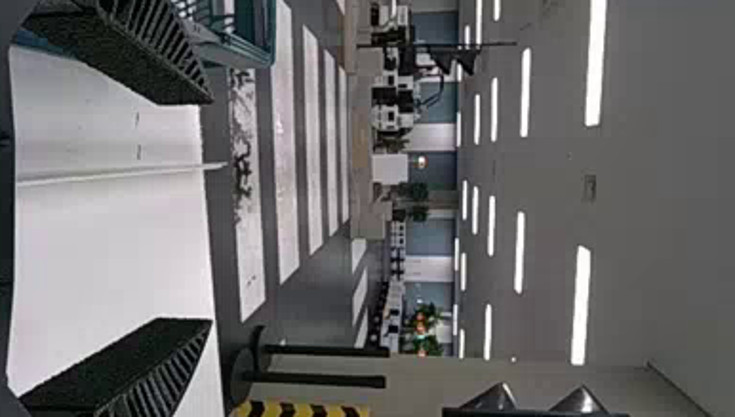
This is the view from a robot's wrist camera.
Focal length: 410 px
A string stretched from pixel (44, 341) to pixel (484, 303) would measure 938 centimetres.
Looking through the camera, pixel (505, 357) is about 710 centimetres away.
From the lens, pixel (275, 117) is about 310 centimetres away.
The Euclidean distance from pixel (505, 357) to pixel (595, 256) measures 396 centimetres.
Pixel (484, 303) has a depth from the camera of 906 centimetres.
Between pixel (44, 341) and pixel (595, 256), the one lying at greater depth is pixel (595, 256).
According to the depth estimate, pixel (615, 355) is 335 centimetres from the camera.
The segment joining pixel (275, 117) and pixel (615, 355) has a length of 331 centimetres.
